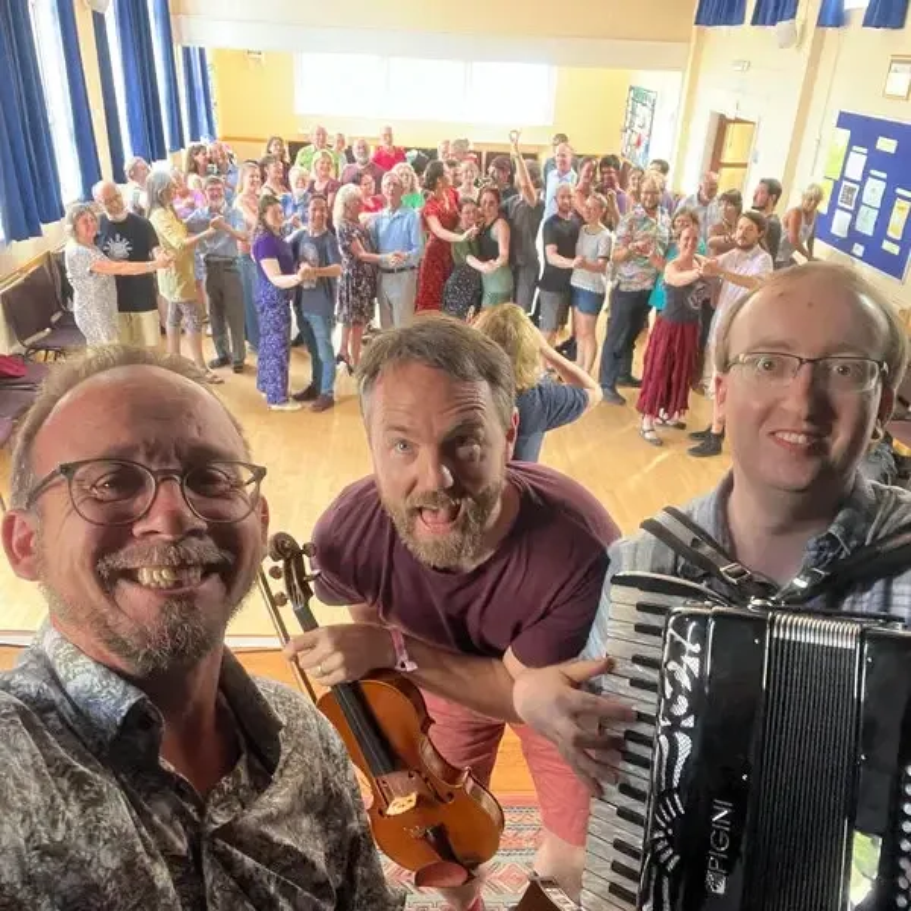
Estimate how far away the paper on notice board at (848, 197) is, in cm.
679.3
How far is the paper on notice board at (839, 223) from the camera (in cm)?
686.7
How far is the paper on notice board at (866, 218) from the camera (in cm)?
646.9
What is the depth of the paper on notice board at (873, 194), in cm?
641.0
